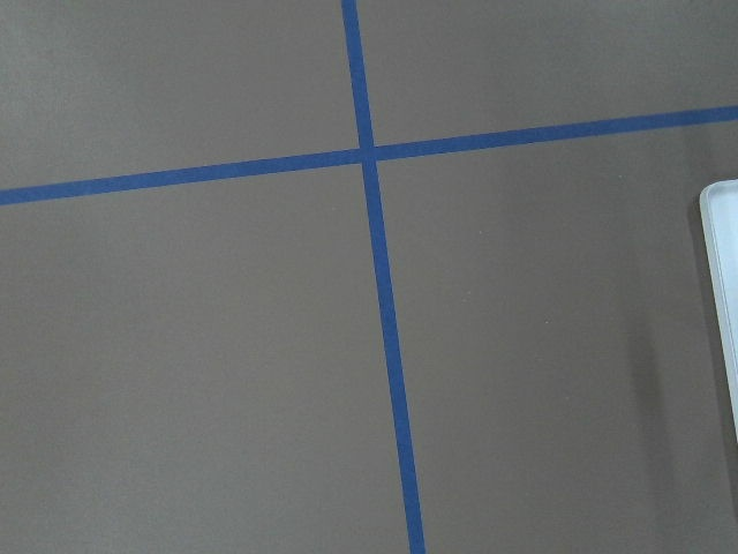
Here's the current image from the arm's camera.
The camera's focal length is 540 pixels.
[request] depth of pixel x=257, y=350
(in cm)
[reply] ~35.2 centimeters
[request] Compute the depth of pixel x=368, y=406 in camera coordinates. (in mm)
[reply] ~351 millimeters
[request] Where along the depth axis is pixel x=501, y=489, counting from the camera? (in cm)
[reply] ~35.0 centimeters
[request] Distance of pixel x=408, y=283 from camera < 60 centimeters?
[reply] yep
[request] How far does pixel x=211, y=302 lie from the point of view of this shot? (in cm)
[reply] ~35.2 centimeters
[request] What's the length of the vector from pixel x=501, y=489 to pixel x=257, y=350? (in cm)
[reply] ~18.3 centimeters
